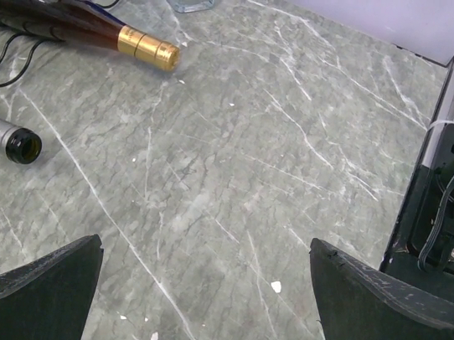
Pulling the black cap located at 23,146 to centre it in the picture: is the leading edge its left or right side?
right

Which side should I shove the black cap located at 23,146 from, right or left, so it slides out of the frame across the closer side edge?
right

